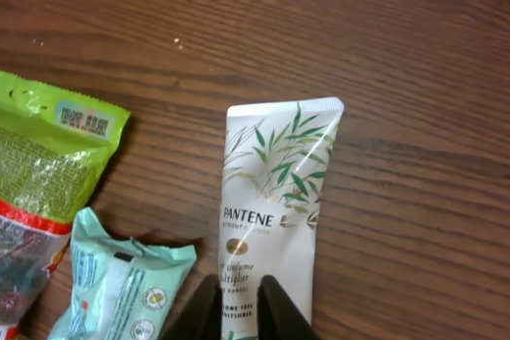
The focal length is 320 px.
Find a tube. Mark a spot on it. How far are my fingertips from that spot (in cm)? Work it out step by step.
Where the fingertips would meet: at (237, 292), depth ≈ 9.5 cm
Tube: at (281, 132), depth ≈ 16.8 cm
Forward = object depth - fingertip depth = 16.8 - 9.5 = 7.3 cm
Right of the fingertips ≈ 2.3 cm
Down from the fingertips ≈ -5.8 cm
Distance = √(forward² + right² + down²) = √(7.3² + 2.3² + (-5.8)²) = 9.6 cm
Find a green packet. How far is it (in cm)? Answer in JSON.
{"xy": [128, 273], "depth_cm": 17.2}
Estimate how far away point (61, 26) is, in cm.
22.7
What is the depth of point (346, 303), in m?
0.197
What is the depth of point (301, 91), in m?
0.207
